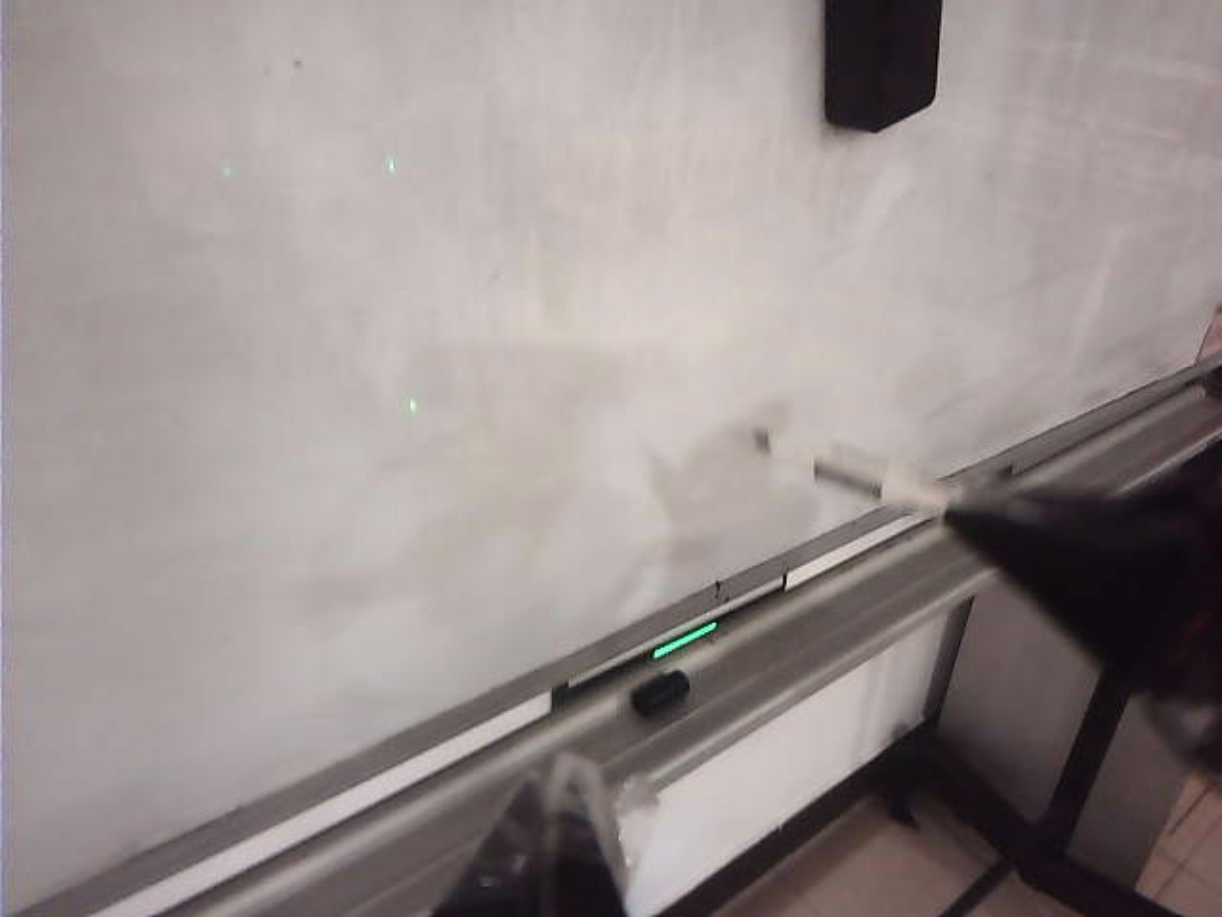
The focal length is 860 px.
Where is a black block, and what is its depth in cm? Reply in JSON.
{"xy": [883, 58], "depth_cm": 38.1}
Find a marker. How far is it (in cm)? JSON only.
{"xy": [862, 474], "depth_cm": 35.0}
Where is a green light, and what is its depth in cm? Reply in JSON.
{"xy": [686, 640], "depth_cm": 52.4}
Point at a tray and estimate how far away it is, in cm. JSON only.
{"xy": [842, 616], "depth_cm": 57.0}
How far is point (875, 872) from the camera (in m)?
1.579
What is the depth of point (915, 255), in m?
0.512
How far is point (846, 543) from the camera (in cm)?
61.1
